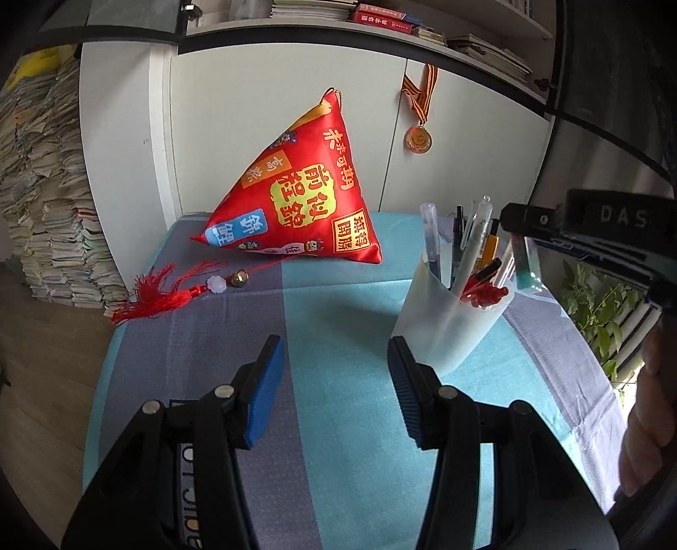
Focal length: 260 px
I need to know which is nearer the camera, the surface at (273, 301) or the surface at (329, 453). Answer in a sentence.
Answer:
Of the surface at (273, 301) and the surface at (329, 453), the shallower in depth is the surface at (329, 453).
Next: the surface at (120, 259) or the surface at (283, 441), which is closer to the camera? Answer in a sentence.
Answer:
Of the surface at (120, 259) and the surface at (283, 441), the lower depth value goes to the surface at (283, 441).
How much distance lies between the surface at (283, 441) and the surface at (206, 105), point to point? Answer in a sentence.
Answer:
Measured in 3D, the distance from the surface at (283, 441) to the surface at (206, 105) is 23.9 in.
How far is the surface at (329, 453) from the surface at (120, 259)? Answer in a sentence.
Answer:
A string stretched from the surface at (329, 453) to the surface at (120, 259) would measure 29.9 in.
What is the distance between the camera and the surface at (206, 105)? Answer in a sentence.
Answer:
The surface at (206, 105) has a depth from the camera of 16.4 in.
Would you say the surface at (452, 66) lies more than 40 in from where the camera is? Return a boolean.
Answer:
false
